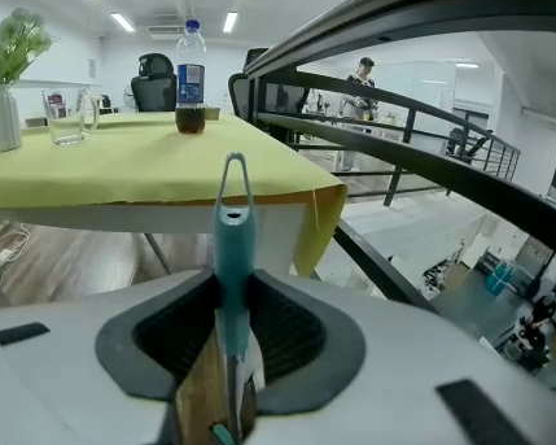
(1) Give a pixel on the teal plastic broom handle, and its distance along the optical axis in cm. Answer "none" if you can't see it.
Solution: (231, 226), 9.2 cm
